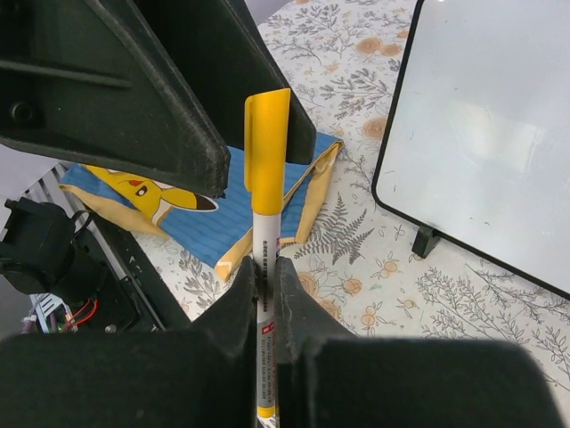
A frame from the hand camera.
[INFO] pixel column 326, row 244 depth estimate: 43.8 centimeters
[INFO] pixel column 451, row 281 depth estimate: 37.6 centimeters
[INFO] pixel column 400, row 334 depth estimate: 36.3 centimeters
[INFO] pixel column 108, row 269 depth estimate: 50.3 centimeters
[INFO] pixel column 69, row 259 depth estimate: 43.9 centimeters
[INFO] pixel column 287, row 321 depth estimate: 8.5 centimeters
